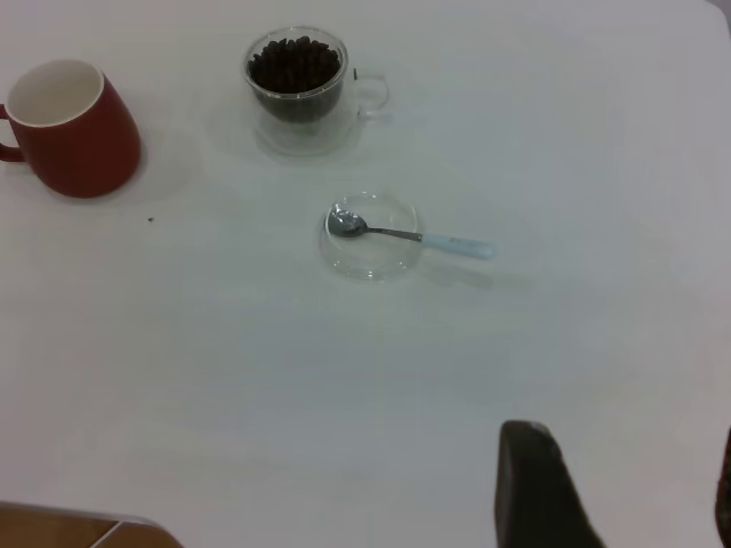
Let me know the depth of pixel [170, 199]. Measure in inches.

23.5 in

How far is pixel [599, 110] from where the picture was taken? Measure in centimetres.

63.3 cm

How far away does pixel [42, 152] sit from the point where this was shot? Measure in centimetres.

55.0 cm

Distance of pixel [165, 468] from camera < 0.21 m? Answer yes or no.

no

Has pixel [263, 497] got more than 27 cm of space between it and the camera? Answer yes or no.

yes

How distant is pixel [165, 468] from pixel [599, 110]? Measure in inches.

18.7 in

